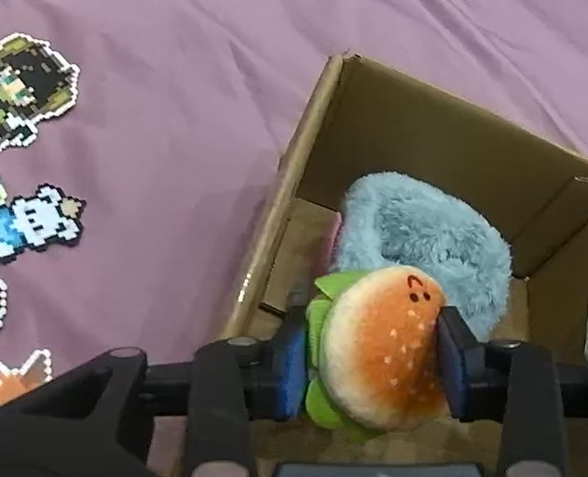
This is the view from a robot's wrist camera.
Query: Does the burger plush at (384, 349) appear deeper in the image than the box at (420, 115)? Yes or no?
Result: no
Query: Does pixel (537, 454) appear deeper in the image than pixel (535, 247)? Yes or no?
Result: no
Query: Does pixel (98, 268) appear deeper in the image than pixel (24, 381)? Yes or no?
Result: yes
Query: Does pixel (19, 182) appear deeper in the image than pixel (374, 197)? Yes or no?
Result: yes
